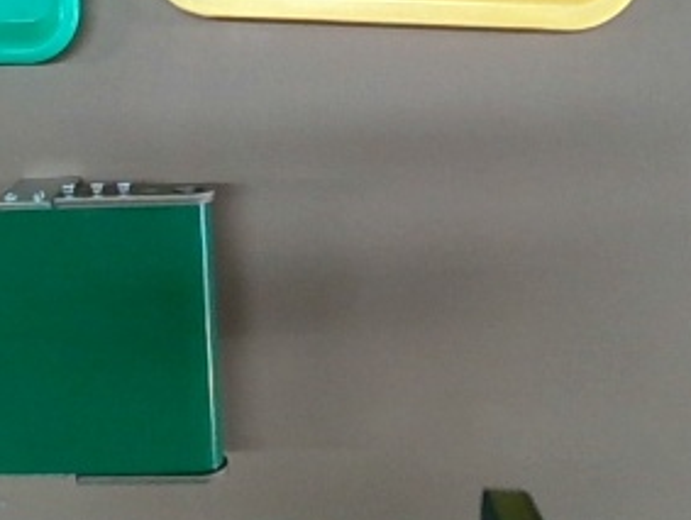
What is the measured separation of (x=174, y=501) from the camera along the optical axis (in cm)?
60.6

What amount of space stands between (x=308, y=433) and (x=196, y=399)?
10.5cm

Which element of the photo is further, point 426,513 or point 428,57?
point 426,513

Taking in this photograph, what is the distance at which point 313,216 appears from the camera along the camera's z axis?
1.817 feet

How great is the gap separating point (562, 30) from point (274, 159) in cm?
17.5

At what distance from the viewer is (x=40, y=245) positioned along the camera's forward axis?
0.482 m

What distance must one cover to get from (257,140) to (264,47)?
53 millimetres

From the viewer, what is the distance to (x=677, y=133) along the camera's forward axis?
0.546 m

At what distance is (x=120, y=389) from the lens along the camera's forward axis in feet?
1.663

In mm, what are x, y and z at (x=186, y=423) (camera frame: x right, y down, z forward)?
(-86, 87, 515)

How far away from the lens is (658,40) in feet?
1.740

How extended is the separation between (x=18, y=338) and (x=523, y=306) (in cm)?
29.0

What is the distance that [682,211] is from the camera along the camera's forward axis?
56.0cm

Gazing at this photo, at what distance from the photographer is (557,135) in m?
0.545

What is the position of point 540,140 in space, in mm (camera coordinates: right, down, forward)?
(111, -69, 545)

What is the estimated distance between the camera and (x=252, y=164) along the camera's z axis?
544mm

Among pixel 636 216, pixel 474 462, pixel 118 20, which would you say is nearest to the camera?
pixel 118 20

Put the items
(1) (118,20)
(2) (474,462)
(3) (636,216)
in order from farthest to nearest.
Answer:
(2) (474,462) > (3) (636,216) > (1) (118,20)

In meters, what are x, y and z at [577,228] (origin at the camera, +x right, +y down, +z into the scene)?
(0.134, -0.020, 0.561)

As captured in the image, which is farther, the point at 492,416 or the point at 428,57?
the point at 492,416

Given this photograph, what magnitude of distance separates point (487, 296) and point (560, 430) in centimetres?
9.8

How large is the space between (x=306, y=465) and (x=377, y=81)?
0.241 meters
